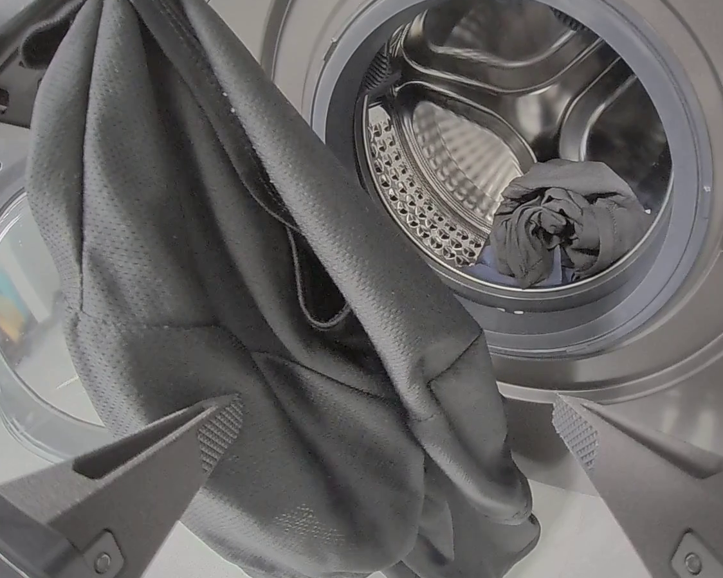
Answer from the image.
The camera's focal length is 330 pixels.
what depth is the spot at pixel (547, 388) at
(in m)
0.308 m
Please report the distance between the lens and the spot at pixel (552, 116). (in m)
0.371 m
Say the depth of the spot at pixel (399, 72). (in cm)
46.9 cm
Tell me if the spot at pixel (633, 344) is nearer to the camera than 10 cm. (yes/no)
No
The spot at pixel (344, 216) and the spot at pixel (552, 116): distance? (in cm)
43.4 cm
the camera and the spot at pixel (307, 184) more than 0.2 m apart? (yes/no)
No
